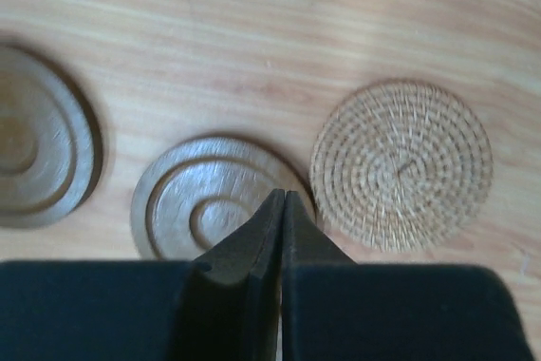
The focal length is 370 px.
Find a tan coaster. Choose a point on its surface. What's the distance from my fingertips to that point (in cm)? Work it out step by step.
Where the fingertips would meet: at (284, 200), depth ≈ 14.9 cm
Tan coaster: at (401, 167), depth ≈ 20.3 cm
Forward = object depth - fingertip depth = 20.3 - 14.9 = 5.4 cm
Right of the fingertips ≈ 6.2 cm
Down from the fingertips ≈ -1.1 cm
Total distance = √(forward² + right² + down²) = √(5.4² + 6.2² + (-1.1)²) = 8.3 cm
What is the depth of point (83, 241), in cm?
23.3
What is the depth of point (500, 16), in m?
0.18
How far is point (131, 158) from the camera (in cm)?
21.7
